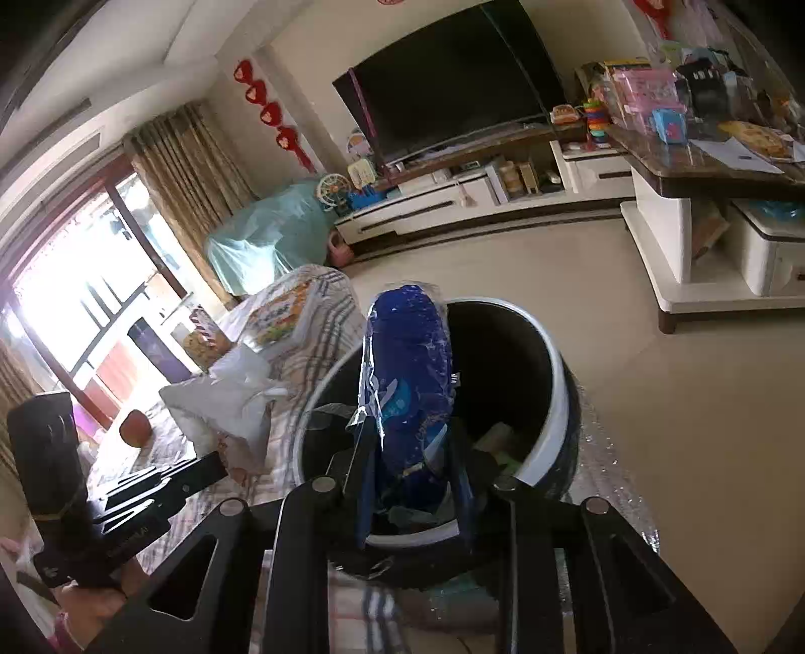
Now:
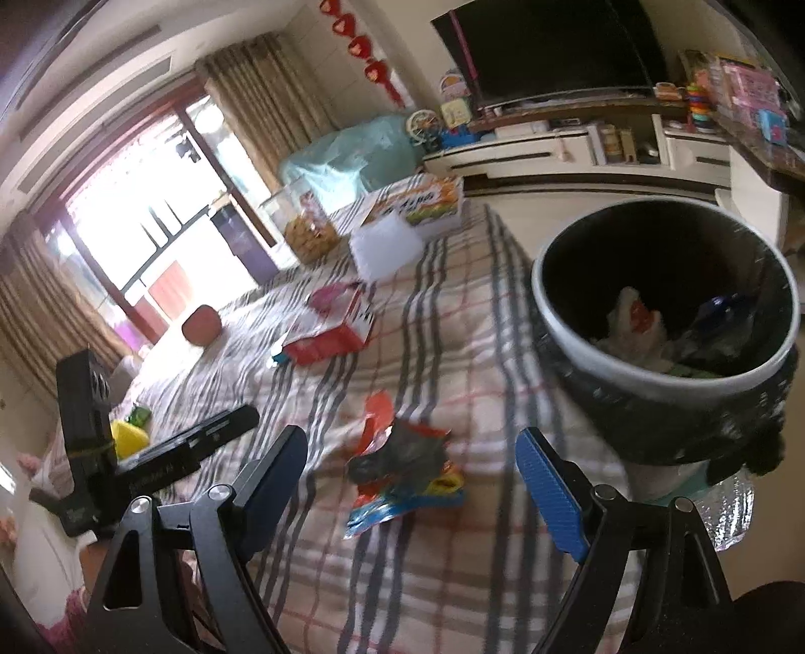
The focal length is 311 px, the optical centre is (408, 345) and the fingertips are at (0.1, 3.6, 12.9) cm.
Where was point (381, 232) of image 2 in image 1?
[228, 367]
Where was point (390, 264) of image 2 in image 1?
[232, 398]
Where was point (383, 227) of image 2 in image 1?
[231, 360]
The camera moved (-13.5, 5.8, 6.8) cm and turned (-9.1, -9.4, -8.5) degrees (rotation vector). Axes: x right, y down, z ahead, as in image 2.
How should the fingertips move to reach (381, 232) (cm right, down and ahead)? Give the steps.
Match in image 1: (228, 367)
Lens distortion: too large to triangulate
Depth by eye ≈ 30.3 cm
Right of the camera ≈ -2.8 cm
Down from the camera ≈ -11.6 cm
Offset = (right, down, depth) − fingertips = (-2.8, -11.6, 30.3) − (0.1, 3.6, 12.9) = (-2.9, -15.2, 17.4) cm
If I closed now, would that point be between the fingertips? no
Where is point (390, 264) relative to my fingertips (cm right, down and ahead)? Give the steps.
Match in image 1: (232, 398)
Lens distortion: too large to triangulate
Depth by eye ≈ 31.4 cm
Right of the camera ≈ -1.9 cm
Down from the camera ≈ -8.4 cm
Offset = (right, down, depth) − fingertips = (-1.9, -8.4, 31.4) − (0.1, 3.6, 12.9) = (-2.0, -12.0, 18.5) cm
If I closed now, would that point be between the fingertips? no
